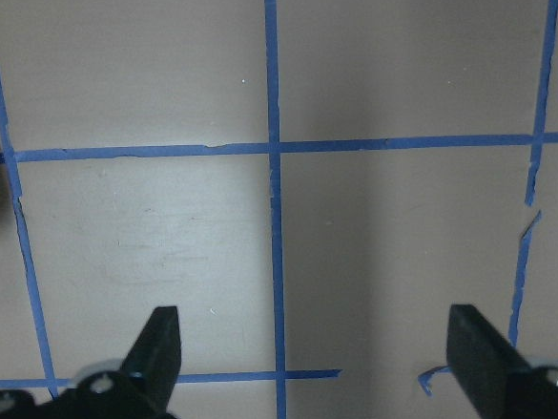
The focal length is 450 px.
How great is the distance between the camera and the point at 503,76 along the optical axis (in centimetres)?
39.3

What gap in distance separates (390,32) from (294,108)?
0.10 meters

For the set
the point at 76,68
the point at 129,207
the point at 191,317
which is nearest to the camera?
the point at 76,68

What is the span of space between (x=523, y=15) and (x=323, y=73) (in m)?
0.18

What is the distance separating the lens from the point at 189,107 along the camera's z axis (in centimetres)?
39.7

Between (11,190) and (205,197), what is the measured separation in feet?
0.59

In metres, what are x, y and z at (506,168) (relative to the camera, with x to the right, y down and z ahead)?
(0.212, -0.038, 0.415)

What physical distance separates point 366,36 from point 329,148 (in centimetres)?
10.1

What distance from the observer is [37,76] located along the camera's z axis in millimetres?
388

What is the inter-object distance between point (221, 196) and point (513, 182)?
10.82 inches

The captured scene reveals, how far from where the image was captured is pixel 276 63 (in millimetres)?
388

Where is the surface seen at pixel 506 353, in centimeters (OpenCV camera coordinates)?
(5.7, 3.6, 11.2)

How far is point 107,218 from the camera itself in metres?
0.42

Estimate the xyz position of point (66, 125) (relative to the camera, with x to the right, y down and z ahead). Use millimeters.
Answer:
(-191, -75, 400)

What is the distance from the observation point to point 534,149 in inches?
16.16

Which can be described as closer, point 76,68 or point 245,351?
point 76,68

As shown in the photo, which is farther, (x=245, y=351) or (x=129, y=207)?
(x=245, y=351)

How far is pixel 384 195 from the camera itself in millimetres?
421

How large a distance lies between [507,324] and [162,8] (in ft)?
1.47

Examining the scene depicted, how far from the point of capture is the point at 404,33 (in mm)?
383

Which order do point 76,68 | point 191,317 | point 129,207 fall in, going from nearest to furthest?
1. point 76,68
2. point 129,207
3. point 191,317

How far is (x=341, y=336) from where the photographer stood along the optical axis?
46.0 centimetres
